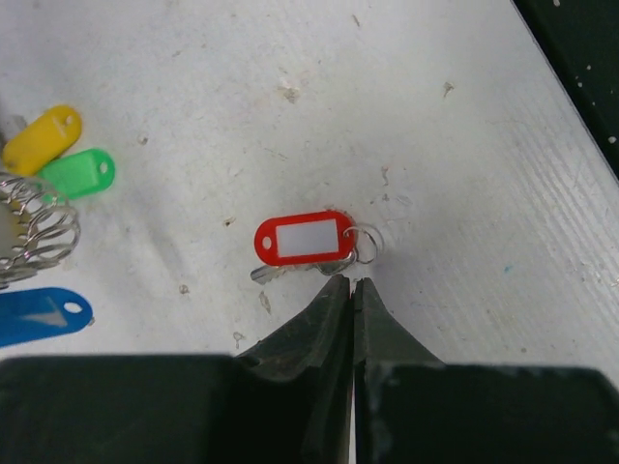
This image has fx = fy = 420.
Find the blue tag and give the pixel. (18, 317)
Point to the yellow tag, then give the depth in cm. (44, 139), 21.4 centimetres
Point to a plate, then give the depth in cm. I can't answer that: there isn't a plate in the photo.
Report the depth value at the red tag. Report lengths in cm. About 18.9 centimetres.
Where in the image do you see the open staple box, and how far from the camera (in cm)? I don't see any open staple box in this image.
How far away from the viewer does the green tag sit? Report lengths in cm. About 21.2 centimetres.
